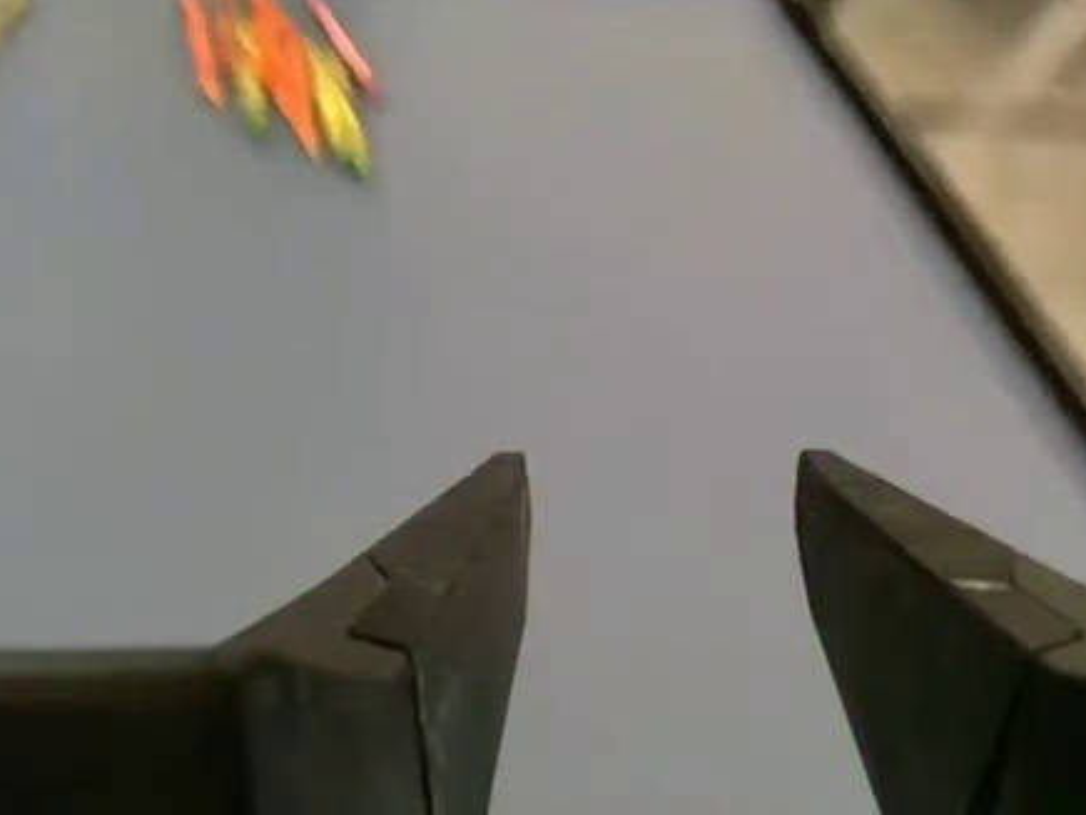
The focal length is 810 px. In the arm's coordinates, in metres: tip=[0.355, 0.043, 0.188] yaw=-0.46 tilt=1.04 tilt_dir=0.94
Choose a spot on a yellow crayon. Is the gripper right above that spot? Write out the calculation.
Yellow crayon: pixel (332, 100)
Going straight down, the gripper lands at: (455, 777)
Error right in the image ≈ -0.097 m
Error up in the image ≈ 0.311 m
Image right, in the arm's axes = (cos(yaw), sin(yaw)) = (cos(-0.46), sin(-0.46)) = (0.896, -0.444)
Image up, in the arm's axes = (-sin(yaw), cos(yaw)) = (0.444, 0.896)
Move = error right × image right + error up × image up = -0.097 × (0.896, -0.444) + 0.311 × (0.444, 0.896) = (0.051, 0.322) m
Target = tip + move = (0.355, 0.043) + (0.051, 0.322) = (0.406, 0.365) m
Length of the move = √(0.051² + 0.322²) = 0.326 m
Lined up (within 0.02 m)? 0.326 ≥ 0.02, so no
